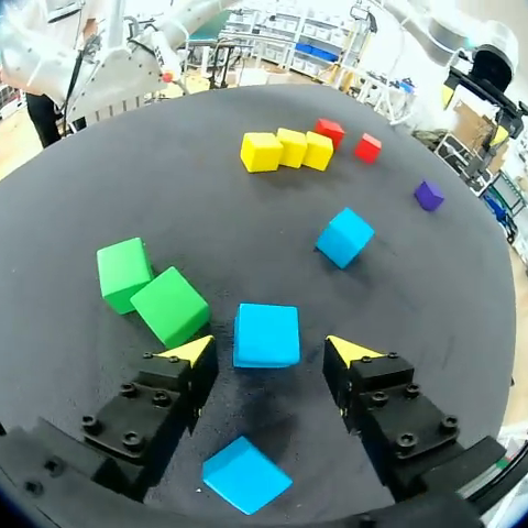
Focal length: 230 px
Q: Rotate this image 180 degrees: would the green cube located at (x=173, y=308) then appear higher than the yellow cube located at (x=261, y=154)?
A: yes
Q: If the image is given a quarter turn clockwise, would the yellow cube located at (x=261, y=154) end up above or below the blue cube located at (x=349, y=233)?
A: above
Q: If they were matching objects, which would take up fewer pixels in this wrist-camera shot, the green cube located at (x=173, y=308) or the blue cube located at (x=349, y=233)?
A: the blue cube
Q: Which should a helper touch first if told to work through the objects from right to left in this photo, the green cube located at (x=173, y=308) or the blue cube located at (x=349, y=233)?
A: the blue cube
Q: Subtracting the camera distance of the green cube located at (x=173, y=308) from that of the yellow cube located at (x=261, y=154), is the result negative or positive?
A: positive
